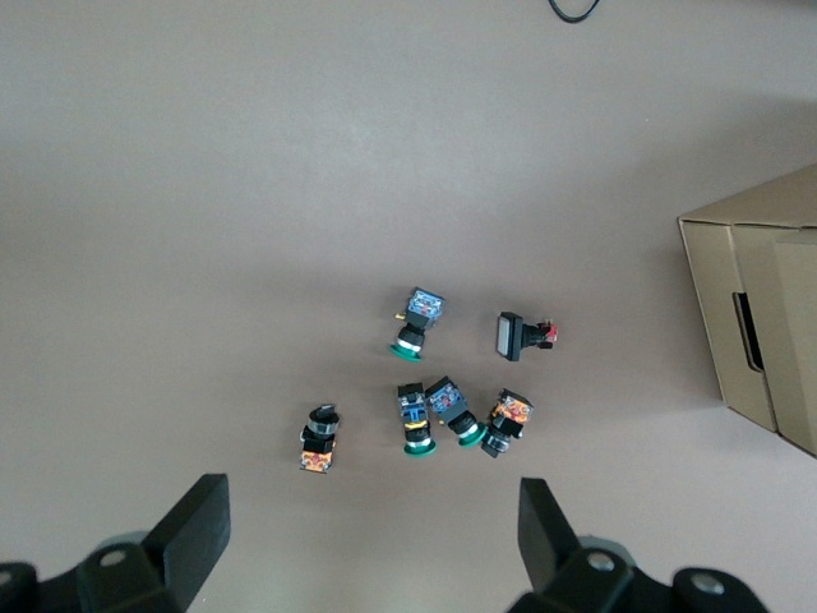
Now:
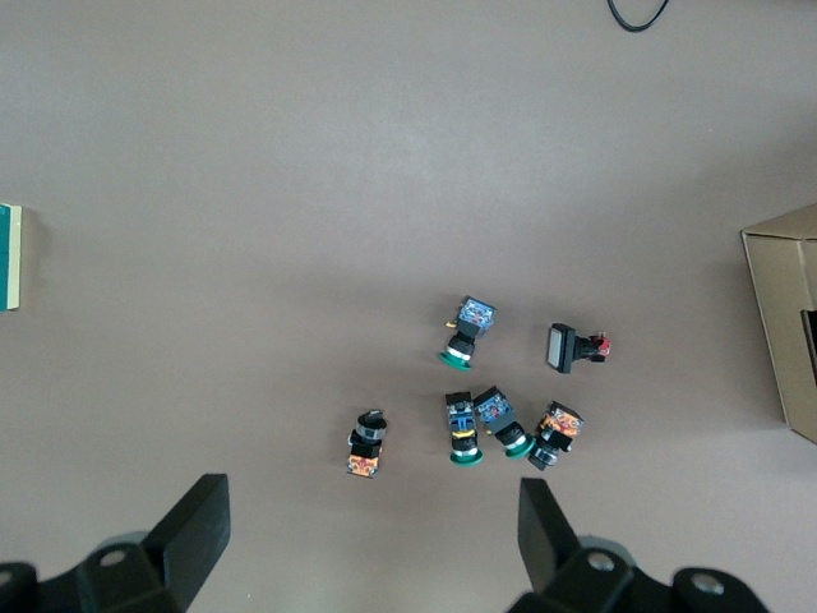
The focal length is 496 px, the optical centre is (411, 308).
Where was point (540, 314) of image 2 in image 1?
[488, 303]
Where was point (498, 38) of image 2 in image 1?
[439, 27]
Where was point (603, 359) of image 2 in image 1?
[550, 346]
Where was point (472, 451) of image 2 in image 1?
[426, 441]
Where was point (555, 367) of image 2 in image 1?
[505, 355]
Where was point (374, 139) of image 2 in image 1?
[317, 130]
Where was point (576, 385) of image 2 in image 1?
[525, 372]
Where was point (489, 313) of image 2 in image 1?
[438, 304]
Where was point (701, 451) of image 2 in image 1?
[646, 431]
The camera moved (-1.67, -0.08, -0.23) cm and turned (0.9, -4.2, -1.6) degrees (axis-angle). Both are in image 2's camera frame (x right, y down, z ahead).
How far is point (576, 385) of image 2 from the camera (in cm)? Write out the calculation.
Same point in image 1: (525, 372)
Lens distortion: small
With the camera's turn undone = (525, 372) rotated by (-0.9, 4.2, 1.6) degrees = (562, 385)
Parallax in x = 562 - 576 = -14 px
Pixels from centre = 562 - 411 = 151 px
Depth = (focal length · move right - pixels from centre · move ahead) / parallax = (496 · (-1.67) - 151 · (-0.23)) / (-14) = (-828.32 - (-34.73)) / (-14) = -793.59 / (-14) = 56.7 cm
